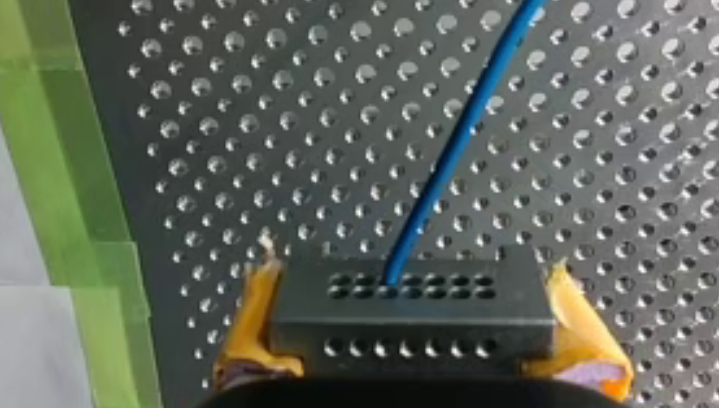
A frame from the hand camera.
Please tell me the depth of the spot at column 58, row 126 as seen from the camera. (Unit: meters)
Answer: 0.396
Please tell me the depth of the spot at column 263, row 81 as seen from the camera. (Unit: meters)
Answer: 0.374
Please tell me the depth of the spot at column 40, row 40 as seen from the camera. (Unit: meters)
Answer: 0.378
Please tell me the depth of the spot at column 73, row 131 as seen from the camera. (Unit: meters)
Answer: 0.396
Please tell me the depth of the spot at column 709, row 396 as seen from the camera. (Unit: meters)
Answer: 0.417
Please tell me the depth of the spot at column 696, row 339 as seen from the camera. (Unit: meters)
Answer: 0.404
